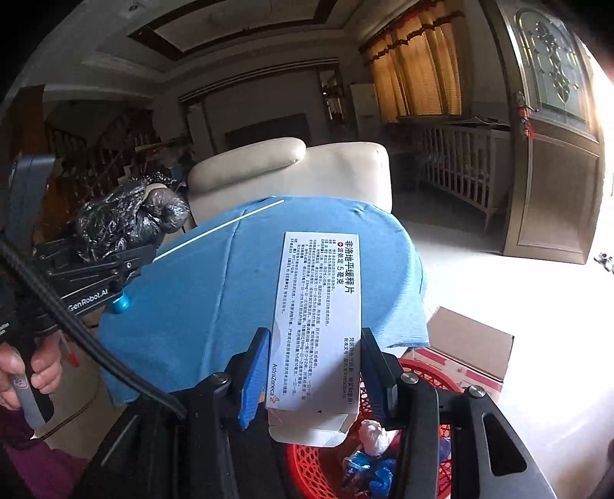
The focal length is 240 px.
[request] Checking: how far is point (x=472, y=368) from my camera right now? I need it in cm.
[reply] 38.3 centimeters.
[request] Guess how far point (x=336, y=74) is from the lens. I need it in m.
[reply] 3.468 meters.
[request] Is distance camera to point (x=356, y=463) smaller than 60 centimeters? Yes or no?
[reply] Yes.
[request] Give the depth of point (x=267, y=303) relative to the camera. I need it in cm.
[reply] 41.6 centimeters.
